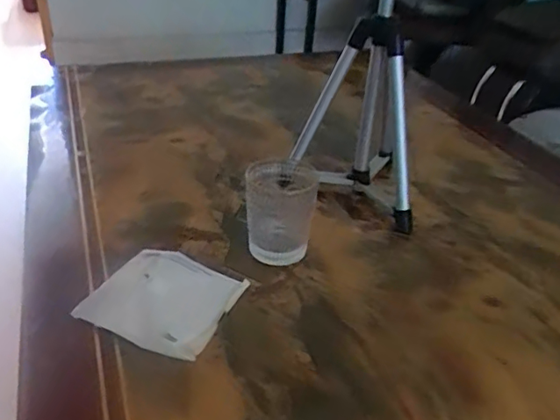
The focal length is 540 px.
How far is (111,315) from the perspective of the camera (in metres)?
0.477

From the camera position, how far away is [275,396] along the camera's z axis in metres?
0.447

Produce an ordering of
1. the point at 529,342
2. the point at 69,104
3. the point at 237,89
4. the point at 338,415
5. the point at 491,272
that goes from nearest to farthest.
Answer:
the point at 338,415 → the point at 529,342 → the point at 491,272 → the point at 69,104 → the point at 237,89

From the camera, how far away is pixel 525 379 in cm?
46.7

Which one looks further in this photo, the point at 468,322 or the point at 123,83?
the point at 123,83

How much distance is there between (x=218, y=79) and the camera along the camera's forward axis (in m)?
1.083

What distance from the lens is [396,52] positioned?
59.2 centimetres

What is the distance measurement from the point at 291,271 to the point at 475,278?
0.207m

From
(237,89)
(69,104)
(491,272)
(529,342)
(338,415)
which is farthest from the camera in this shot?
(237,89)

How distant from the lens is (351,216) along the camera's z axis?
0.692 m

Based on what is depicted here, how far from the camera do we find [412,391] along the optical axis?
44.8 cm

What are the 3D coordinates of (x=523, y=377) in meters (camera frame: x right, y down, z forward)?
(0.212, 0.146, 0.469)

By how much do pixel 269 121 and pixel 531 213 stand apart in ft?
1.435

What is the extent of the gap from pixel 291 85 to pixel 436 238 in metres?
0.522

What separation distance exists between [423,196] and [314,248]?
0.610 ft

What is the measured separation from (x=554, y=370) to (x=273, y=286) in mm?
271

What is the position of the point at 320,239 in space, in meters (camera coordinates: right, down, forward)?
(0.048, 0.035, 0.634)

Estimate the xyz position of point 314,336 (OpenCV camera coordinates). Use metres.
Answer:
(0.033, 0.119, 0.505)

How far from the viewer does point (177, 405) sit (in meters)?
0.430

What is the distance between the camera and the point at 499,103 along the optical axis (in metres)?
1.562

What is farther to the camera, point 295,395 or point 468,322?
point 468,322

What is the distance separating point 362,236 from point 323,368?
0.690 feet

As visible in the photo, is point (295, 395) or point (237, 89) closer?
point (295, 395)
